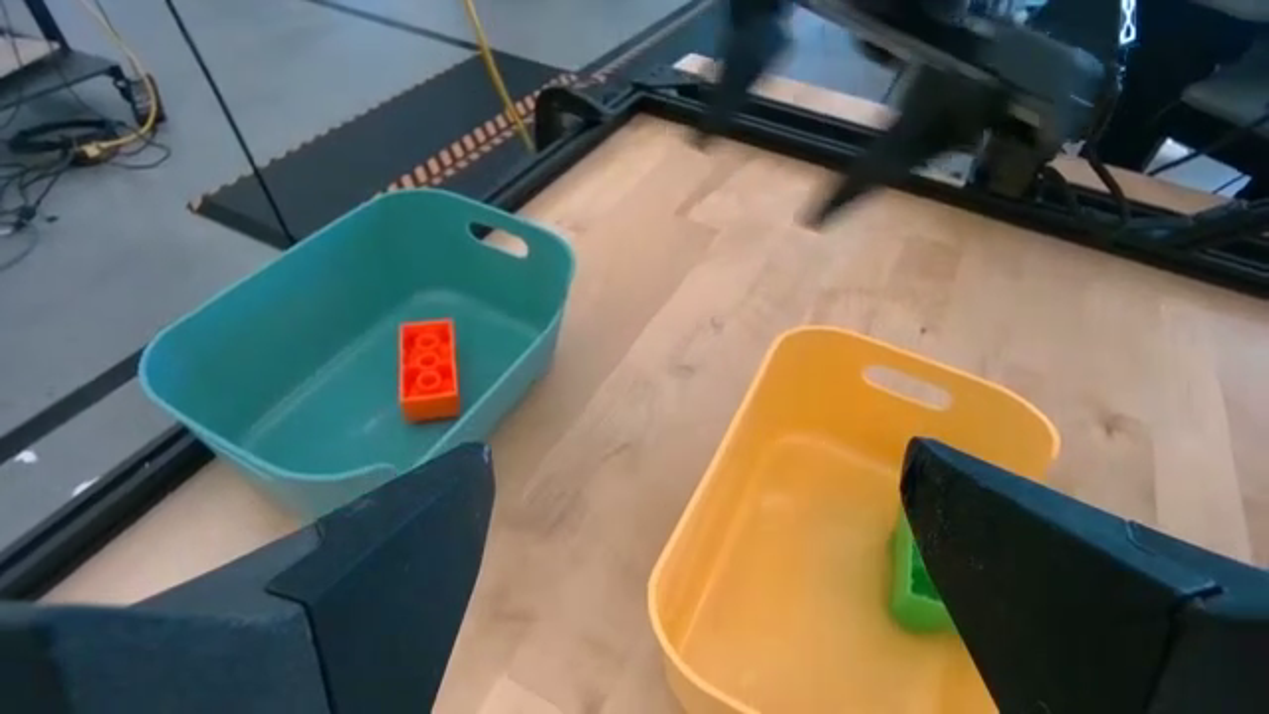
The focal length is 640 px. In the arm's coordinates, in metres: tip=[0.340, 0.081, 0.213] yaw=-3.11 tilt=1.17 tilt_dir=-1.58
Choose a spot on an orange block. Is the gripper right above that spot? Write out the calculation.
Orange block: at (429, 348)
Where the gripper would land: below the image
Offset right in the image ≈ -0.122 m
Offset up in the image ≈ 0.220 m
Image right, in the arm's axes = (cos(yaw), sin(yaw)) = (cos(-3.11), sin(-3.11)) = (-1.000, -0.032)
Image up, in the arm's axes = (-sin(yaw), cos(yaw)) = (0.032, -1.000)
Move = offset right × image right + offset up × image up = -0.122 × (-1.000, -0.032) + 0.220 × (0.032, -1.000) = (0.129, -0.216) m
Goal = tip + move = (0.340, 0.081) + (0.129, -0.216) = (0.469, -0.135) m
Length of the move = √(0.129² + (-0.216)²) = 0.252 m
Lined up (within 0.02 m)? 0.252 ≥ 0.02, so no
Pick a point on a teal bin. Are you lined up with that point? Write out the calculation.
Teal bin: at (270, 367)
Where the gripper would land: below the image
Offset right in the image ≈ -0.208 m
Offset up in the image ≈ 0.197 m
Image right, in the arm's axes = (cos(yaw), sin(yaw)) = (cos(-3.11), sin(-3.11)) = (-1.000, -0.032)
Image up, in the arm's axes = (-sin(yaw), cos(yaw)) = (0.032, -1.000)
Move = offset right × image right + offset up × image up = -0.208 × (-1.000, -0.032) + 0.197 × (0.032, -1.000) = (0.214, -0.190) m
Goal = tip + move = (0.340, 0.081) + (0.214, -0.190) = (0.554, -0.109) m
Length of the move = √(0.214² + (-0.190)²) = 0.286 m
Lined up (within 0.02 m)? 0.286 ≥ 0.02, so no
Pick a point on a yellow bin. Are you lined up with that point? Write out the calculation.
Yellow bin: at (782, 637)
Where the gripper would land: below the image
Offset right in the image ≈ 0.075 m
Offset up in the image ≈ 0.067 m
Image right, in the arm's axes = (cos(yaw), sin(yaw)) = (cos(-3.11), sin(-3.11)) = (-1.000, -0.032)
Image up, in the arm's axes = (-sin(yaw), cos(yaw)) = (0.032, -1.000)
Move = offset right × image right + offset up × image up = 0.075 × (-1.000, -0.032) + 0.067 × (0.032, -1.000) = (-0.073, -0.069) m
Goal = tip + move = (0.340, 0.081) + (-0.073, -0.069) = (0.267, 0.012) m
Length of the move = √((-0.073)² + (-0.069)²) = 0.100 m
Lined up (within 0.02 m)? 0.100 ≥ 0.02, so no
